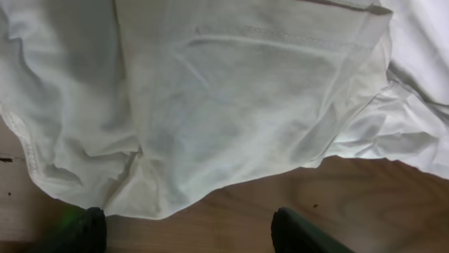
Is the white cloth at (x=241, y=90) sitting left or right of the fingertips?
right

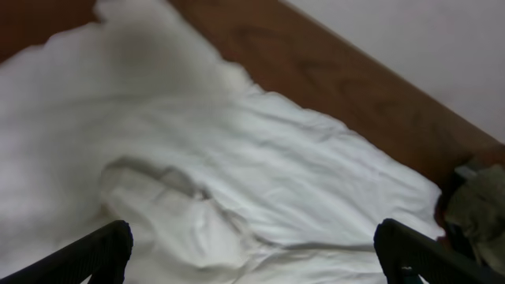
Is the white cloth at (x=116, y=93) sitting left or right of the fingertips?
left

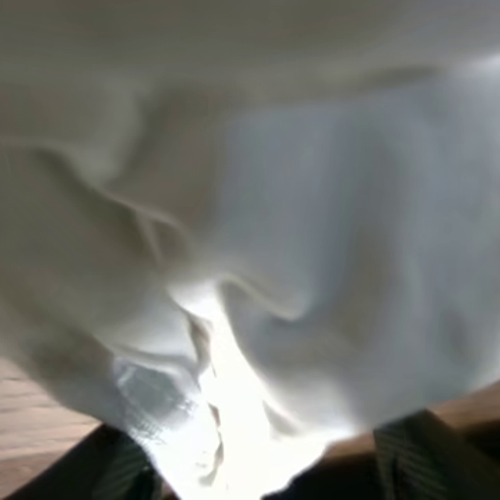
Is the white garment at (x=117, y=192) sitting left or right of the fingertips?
left

